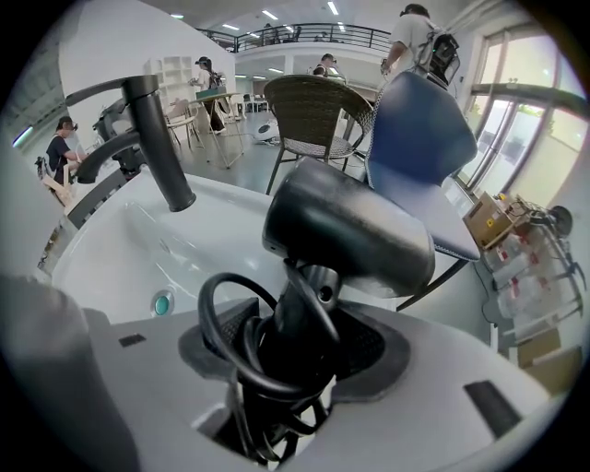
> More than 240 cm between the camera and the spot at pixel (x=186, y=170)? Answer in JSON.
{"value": false}
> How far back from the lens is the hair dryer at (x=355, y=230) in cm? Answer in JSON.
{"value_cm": 7.6}
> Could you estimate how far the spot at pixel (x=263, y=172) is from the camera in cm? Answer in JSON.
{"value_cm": 123.6}
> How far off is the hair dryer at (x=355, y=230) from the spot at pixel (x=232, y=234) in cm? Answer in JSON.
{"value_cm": 13.4}
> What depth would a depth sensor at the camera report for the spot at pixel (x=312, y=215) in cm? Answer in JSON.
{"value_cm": 7.5}
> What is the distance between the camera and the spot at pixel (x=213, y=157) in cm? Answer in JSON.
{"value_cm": 142.6}
